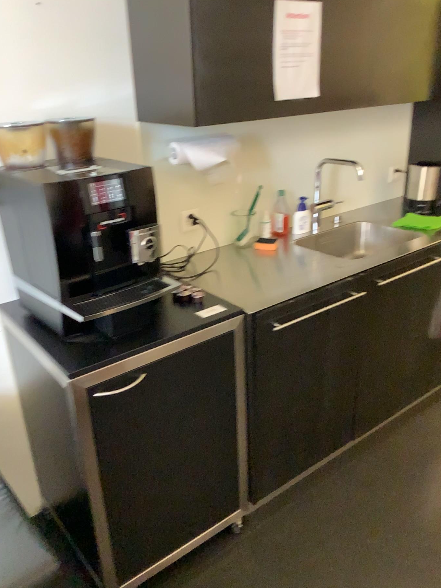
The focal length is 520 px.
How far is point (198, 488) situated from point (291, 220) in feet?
4.16

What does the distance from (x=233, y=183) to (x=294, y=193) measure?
383 millimetres

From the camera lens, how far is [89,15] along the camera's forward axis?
163 centimetres

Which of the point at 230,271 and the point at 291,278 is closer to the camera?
the point at 291,278

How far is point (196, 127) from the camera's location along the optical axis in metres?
1.93

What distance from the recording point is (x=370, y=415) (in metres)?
2.32

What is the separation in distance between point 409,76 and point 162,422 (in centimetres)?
173

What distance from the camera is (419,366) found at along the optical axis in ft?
8.02

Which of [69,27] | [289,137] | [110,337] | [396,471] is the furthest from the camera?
[289,137]

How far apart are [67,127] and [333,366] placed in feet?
4.16

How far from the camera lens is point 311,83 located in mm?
1845

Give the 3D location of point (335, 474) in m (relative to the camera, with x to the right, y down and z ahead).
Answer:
(0.49, 0.76, 2.19)

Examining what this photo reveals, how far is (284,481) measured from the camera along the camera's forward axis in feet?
6.89

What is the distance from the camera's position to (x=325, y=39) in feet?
5.99

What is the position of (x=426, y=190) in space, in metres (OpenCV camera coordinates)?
(1.02, -0.51, 2.57)

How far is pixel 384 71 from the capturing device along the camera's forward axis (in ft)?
6.77

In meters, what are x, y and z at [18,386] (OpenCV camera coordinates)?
(-0.72, 0.33, 1.84)

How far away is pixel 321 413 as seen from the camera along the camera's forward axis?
205 cm

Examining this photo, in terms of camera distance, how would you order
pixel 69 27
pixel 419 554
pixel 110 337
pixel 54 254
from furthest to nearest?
pixel 419 554 → pixel 69 27 → pixel 110 337 → pixel 54 254

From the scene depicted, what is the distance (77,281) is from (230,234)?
102cm

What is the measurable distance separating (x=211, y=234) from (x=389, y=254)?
0.74 metres

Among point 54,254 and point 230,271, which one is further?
point 230,271
